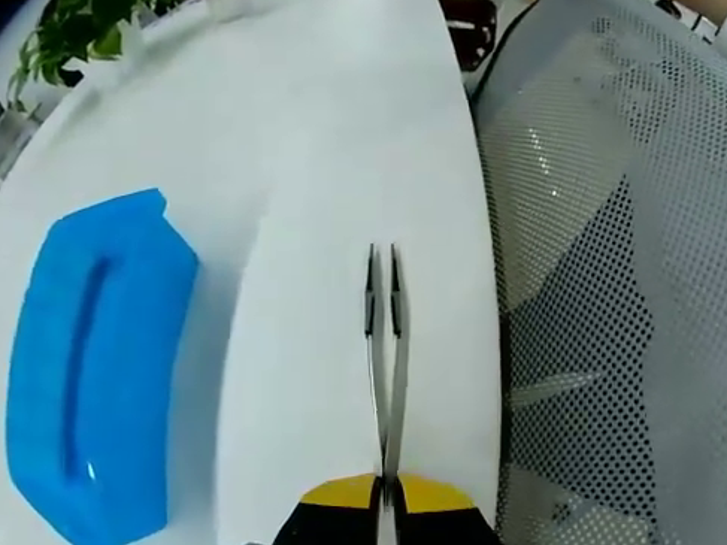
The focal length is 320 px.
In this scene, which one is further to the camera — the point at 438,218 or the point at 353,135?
the point at 353,135

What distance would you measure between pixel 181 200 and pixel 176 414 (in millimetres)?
139

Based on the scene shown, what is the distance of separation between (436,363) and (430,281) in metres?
0.040

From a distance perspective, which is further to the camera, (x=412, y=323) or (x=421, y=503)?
(x=412, y=323)

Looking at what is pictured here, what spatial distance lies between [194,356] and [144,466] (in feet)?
0.208

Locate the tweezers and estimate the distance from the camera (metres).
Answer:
(397,381), 0.130 metres

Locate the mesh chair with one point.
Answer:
(641, 306)

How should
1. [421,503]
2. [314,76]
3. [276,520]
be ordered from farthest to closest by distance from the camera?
[314,76]
[276,520]
[421,503]

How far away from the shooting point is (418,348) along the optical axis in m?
0.136

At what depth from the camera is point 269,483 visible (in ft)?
0.368

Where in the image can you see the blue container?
(99, 381)

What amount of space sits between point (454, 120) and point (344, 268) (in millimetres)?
144

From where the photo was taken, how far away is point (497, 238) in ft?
0.579

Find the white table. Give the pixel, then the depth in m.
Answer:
(327, 111), 0.218 m

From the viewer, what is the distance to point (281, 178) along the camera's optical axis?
0.617ft

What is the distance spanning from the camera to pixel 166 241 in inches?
5.17

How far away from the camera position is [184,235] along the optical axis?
176mm

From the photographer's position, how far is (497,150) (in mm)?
196

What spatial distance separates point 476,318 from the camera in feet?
0.460

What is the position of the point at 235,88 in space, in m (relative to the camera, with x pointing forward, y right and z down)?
(0.256, -0.129, -0.186)

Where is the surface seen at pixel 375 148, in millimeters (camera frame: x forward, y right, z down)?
(195, 6, -81)
